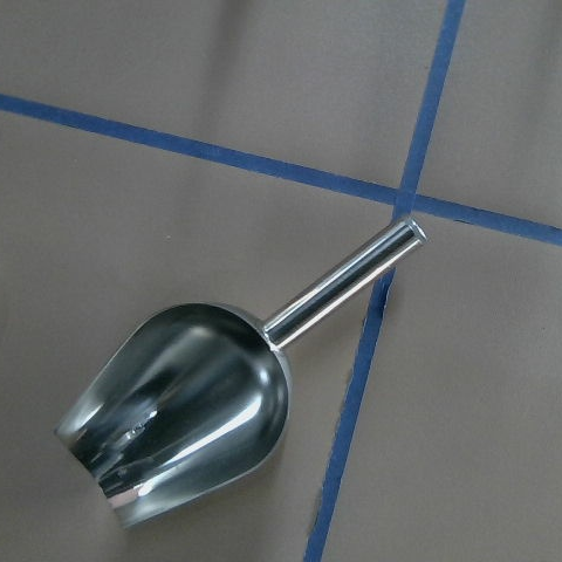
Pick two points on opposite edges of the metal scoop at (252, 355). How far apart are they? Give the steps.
Physical size ≈ 22.9 cm
Opposite edges: (92, 475), (421, 230)
Apparent size = sqrt((421 - 92)^2 + (475 - 230)^2) = 410 px
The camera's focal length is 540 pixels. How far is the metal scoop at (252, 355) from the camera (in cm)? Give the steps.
Depth = focal length * physical size / apparent size = 540 * 22.9 / 410 = 30.2 cm
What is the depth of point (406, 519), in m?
0.317
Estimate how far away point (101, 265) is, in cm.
33.3
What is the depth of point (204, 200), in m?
0.331
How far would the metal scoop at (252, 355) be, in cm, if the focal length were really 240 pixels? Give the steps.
Depth = focal length * physical size / apparent size = 240 * 22.9 / 410 = 13.4 cm
